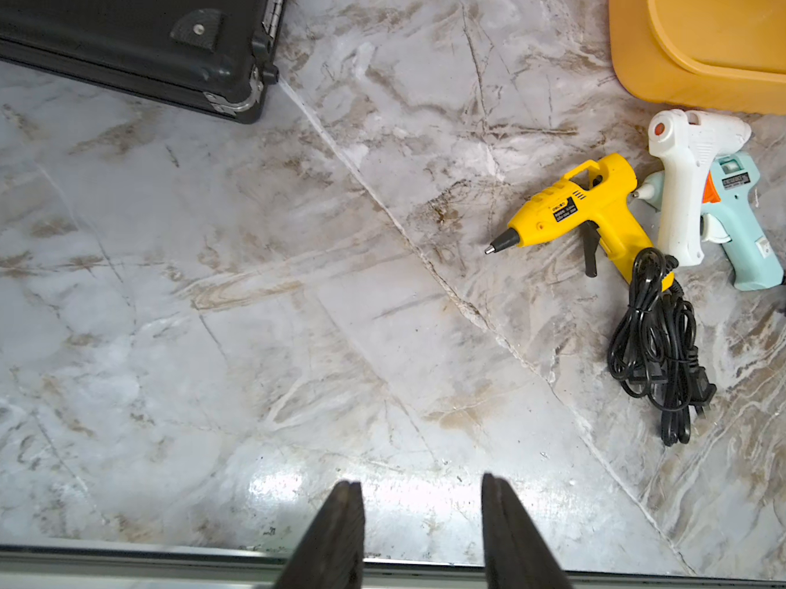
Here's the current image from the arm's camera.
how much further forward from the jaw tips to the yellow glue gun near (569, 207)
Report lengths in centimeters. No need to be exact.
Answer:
approx. 22 cm
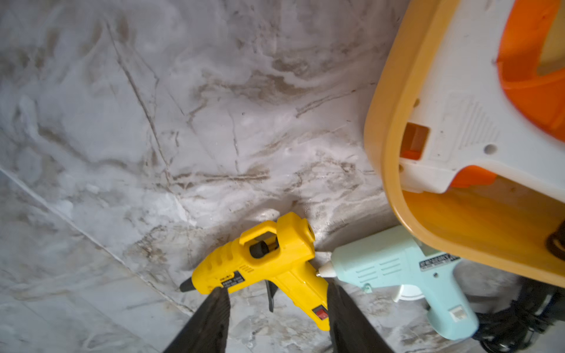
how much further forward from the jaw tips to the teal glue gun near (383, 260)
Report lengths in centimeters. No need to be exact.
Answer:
approx. 4 cm
